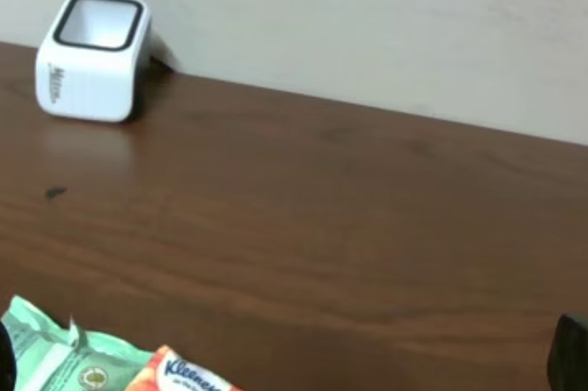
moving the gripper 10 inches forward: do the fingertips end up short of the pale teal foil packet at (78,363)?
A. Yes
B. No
B
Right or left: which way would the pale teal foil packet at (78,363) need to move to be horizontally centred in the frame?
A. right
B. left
A
